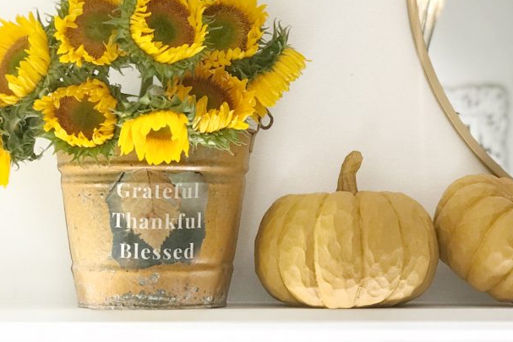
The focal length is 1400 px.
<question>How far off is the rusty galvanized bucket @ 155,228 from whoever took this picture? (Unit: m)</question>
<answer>roughly 1.69 m</answer>
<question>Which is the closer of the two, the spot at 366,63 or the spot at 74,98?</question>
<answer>the spot at 74,98</answer>
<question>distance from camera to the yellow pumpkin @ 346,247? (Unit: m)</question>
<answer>roughly 1.67 m</answer>
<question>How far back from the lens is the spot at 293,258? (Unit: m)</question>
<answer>roughly 1.70 m</answer>
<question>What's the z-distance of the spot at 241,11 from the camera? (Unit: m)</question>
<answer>roughly 1.74 m</answer>
